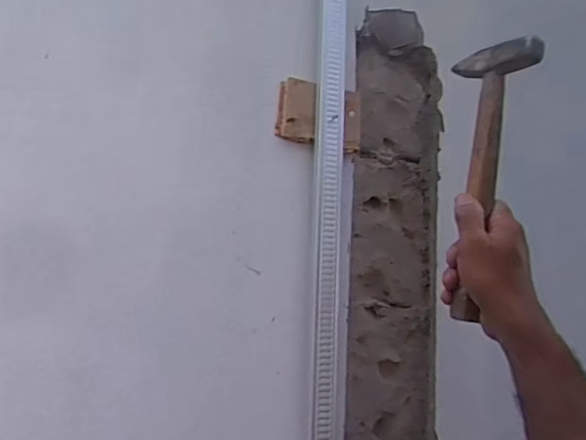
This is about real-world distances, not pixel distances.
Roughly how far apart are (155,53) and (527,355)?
47.5 cm

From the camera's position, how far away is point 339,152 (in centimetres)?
63.3

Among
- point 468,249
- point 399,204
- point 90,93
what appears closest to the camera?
point 468,249

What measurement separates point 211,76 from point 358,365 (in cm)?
37.5

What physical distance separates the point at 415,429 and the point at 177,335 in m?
0.302

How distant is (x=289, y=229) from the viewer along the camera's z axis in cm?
60.8

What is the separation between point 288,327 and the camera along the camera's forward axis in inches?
23.21

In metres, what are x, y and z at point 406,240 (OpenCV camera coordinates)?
(0.147, 0.026, 0.724)

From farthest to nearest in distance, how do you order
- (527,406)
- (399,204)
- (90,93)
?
(399,204)
(90,93)
(527,406)

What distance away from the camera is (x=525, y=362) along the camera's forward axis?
0.449 metres

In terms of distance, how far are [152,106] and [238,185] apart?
12.7 centimetres

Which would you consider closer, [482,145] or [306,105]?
[482,145]

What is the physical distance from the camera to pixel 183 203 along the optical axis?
598mm

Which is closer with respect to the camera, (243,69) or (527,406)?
(527,406)

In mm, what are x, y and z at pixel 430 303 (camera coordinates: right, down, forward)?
(166, 101, 675)

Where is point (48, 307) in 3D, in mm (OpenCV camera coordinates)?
(-232, 83, 531)

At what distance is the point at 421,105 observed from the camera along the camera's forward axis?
2.456ft

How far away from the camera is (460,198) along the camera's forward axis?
0.552 metres

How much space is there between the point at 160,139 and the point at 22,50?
0.159 m

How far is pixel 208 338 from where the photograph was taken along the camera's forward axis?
58.1cm

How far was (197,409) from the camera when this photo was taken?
1.841 ft

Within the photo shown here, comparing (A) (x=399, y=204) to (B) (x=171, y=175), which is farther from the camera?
(A) (x=399, y=204)

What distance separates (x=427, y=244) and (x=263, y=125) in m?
0.253
